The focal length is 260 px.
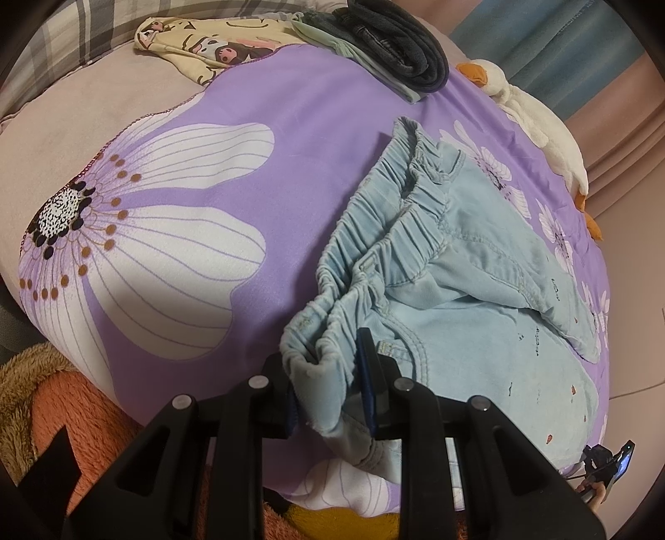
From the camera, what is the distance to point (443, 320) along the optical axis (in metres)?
0.15

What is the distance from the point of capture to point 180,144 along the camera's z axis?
11.6 cm

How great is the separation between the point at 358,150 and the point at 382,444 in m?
0.19

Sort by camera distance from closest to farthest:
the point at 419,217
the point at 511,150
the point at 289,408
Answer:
the point at 289,408 → the point at 419,217 → the point at 511,150

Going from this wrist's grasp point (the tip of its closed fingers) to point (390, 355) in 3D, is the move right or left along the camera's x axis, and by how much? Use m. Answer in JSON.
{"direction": "right", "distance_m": 0.028}

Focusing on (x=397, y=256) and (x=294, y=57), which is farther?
(x=294, y=57)

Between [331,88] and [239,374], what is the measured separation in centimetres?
24.5

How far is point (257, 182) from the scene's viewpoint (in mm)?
128

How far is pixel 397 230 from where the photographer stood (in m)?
0.14

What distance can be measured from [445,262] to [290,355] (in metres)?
0.11

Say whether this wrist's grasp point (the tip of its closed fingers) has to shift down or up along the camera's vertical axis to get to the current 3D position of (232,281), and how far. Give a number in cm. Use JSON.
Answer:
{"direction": "up", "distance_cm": 3.0}

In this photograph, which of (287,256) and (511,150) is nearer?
(287,256)

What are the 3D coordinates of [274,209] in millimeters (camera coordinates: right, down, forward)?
(-30, -32, 127)

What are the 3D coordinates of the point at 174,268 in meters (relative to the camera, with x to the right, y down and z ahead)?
(-0.068, -0.001, 0.094)

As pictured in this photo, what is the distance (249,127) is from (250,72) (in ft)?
0.24

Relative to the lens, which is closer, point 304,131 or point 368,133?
point 304,131

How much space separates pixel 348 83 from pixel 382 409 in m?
0.29

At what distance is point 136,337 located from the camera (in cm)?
7.8

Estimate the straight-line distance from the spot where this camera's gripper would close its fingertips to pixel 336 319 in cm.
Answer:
3.2

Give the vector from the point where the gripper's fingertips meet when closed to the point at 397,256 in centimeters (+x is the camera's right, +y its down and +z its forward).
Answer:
(3.4, -4.3, 0.1)

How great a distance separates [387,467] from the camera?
0.287 ft

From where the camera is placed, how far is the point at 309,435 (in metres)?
0.09

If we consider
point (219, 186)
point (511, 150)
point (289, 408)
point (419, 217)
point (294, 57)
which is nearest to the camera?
point (289, 408)

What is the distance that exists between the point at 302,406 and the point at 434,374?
78 millimetres

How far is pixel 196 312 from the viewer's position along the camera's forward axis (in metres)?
0.09

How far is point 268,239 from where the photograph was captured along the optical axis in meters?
0.12

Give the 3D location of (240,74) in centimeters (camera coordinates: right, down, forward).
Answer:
(-7.5, -16.0, 15.2)
